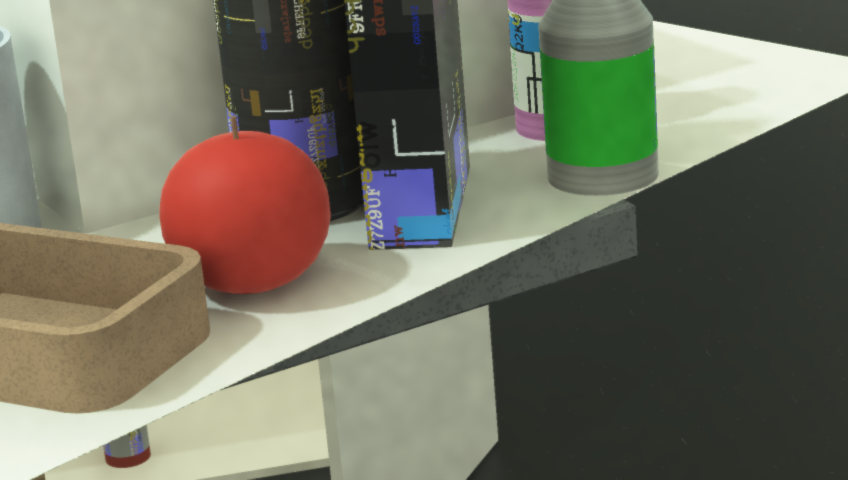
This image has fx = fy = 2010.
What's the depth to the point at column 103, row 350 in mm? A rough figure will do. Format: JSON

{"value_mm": 797}

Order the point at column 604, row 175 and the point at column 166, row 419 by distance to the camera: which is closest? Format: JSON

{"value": "point at column 604, row 175"}

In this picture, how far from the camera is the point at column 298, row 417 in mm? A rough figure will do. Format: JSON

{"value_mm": 2566}

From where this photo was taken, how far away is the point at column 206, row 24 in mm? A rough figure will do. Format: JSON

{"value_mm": 988}

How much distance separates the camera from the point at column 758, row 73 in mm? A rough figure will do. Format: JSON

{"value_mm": 1134}

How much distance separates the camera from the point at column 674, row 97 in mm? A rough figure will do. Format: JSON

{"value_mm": 1107}

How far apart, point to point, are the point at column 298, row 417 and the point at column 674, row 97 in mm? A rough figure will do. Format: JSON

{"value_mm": 1520}

